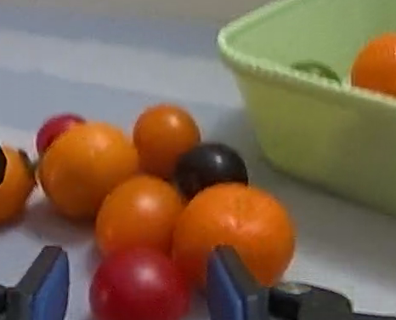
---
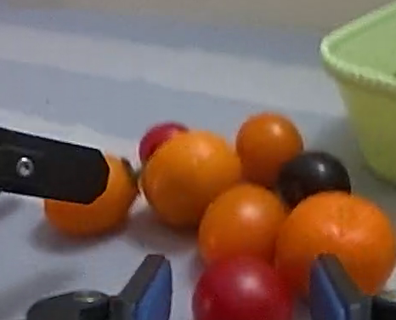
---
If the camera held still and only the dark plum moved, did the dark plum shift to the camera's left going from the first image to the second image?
no
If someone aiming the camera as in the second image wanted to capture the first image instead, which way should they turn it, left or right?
right
